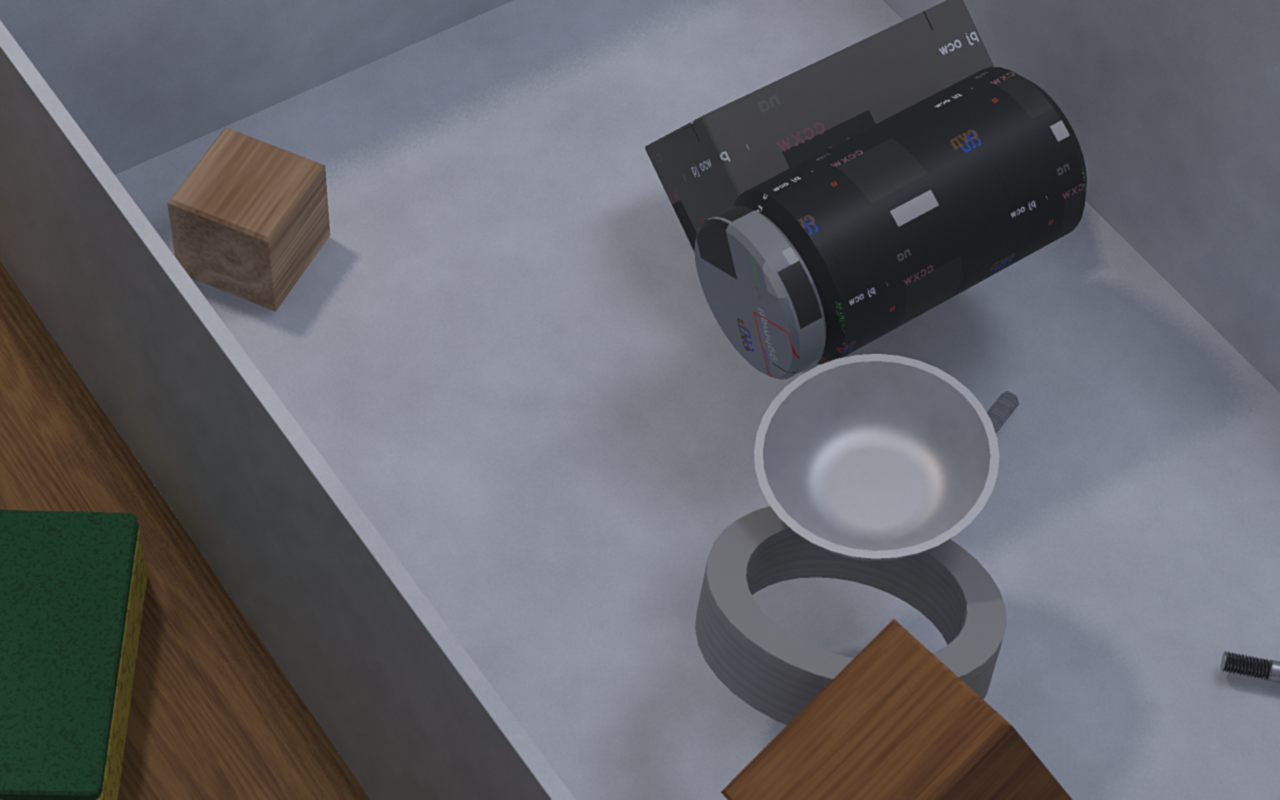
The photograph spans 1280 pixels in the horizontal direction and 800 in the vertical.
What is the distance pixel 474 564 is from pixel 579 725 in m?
0.078

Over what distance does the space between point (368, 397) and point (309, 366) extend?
1.10 inches

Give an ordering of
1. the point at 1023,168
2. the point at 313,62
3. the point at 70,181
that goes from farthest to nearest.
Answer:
the point at 313,62 > the point at 1023,168 > the point at 70,181

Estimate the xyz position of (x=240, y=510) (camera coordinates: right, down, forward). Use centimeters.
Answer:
(-13.6, 3.8, 88.9)

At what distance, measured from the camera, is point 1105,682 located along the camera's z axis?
953mm

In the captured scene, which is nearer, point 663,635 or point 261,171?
point 663,635

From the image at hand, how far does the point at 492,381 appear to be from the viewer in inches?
40.27

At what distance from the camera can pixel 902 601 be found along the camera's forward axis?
97.0 centimetres

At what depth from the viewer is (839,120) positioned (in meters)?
1.009

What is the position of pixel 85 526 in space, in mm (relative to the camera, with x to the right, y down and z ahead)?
(-198, 45, 931)

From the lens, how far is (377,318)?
1.039m

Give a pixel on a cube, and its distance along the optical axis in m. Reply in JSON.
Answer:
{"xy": [250, 218], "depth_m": 1.009}

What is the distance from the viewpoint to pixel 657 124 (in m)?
1.110

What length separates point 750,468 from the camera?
1003 mm

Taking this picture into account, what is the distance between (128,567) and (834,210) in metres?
0.280

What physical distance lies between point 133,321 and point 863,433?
10.18 inches

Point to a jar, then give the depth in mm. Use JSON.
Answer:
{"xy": [891, 222], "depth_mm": 933}

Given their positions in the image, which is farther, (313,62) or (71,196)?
(313,62)

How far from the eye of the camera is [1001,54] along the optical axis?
110.1 centimetres
